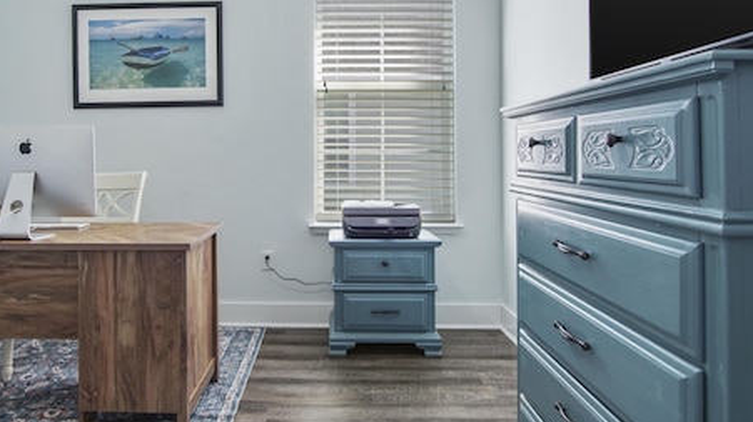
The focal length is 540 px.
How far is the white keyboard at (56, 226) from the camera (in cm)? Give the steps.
Edge pixels: (31, 226), (89, 226)
True span: about 27.0 cm
Span in pixels = 89 - 31 = 58 px
Distance from the camera = focal length * true span / span in pixels = 540 * 27.0 / 58 = 251.4 cm
